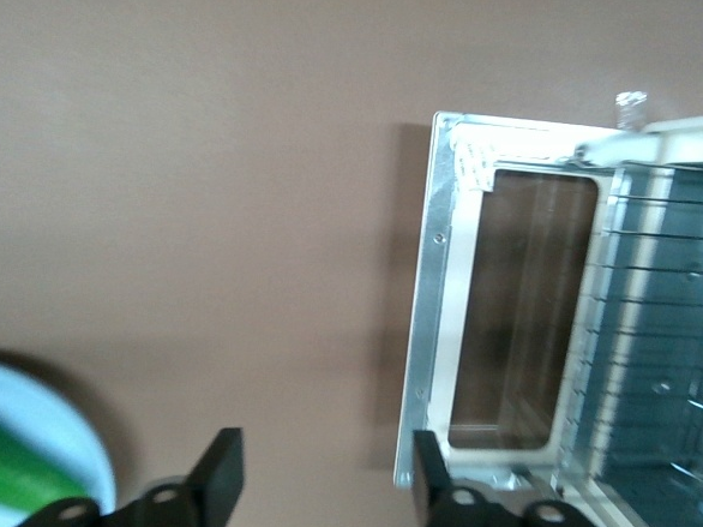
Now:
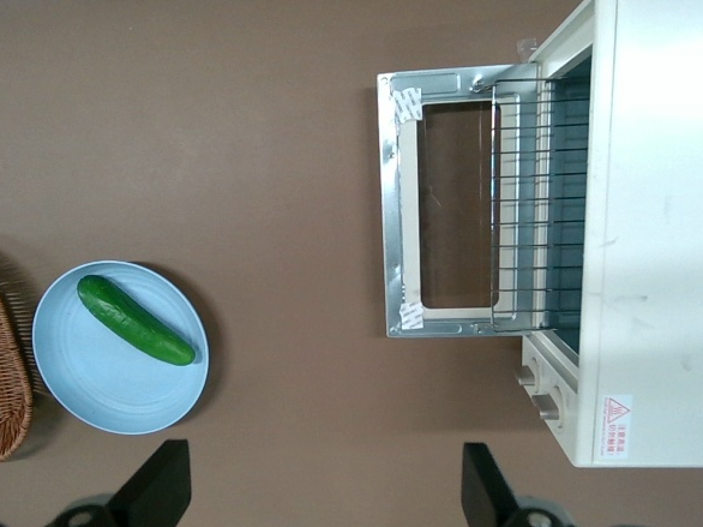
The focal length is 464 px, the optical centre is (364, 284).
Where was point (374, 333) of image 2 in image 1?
[365, 467]
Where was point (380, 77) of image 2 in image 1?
[442, 117]
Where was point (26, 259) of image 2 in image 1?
out of view
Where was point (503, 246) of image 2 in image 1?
[568, 376]
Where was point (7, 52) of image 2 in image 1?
out of view
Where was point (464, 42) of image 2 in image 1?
[550, 81]
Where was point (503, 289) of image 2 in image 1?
[558, 431]
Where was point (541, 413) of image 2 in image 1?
out of view
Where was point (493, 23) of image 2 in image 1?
[591, 61]
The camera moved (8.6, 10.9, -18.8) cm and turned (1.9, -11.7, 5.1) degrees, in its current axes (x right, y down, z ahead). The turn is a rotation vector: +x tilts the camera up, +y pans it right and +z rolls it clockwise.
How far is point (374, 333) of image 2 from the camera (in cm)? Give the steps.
Match in image 1: (365, 467)
Lens distortion: small
Corrected for the turn = (365, 467) rotated by (-1.9, 11.7, -5.1) degrees = (480, 485)
Disparity in y = 485 - 333 = 152 px
Pixels from centre = 485 - 284 = 201 px
Depth = (focal length * move down - pixels from centre * move ahead) / disparity = (464 * 10.9 - 201 * (-18.8)) / 152 = (5057.6 - (-3778.8)) / 152 = 8836.4 / 152 = 58.1 cm
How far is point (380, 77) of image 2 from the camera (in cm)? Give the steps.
Match in image 1: (442, 117)
Lens distortion: small
Corrected for the turn = (442, 117) rotated by (-1.9, 11.7, -5.1) degrees = (527, 115)
Disparity in x = 527 - 380 = 147 px
Pixels from centre = 527 - 364 = 163 px
Depth = (focal length * move right - pixels from centre * move ahead) / disparity = (464 * 8.6 - 163 * (-18.8)) / 147 = (3990.4 - (-3064.4)) / 147 = 7054.8 / 147 = 48.0 cm
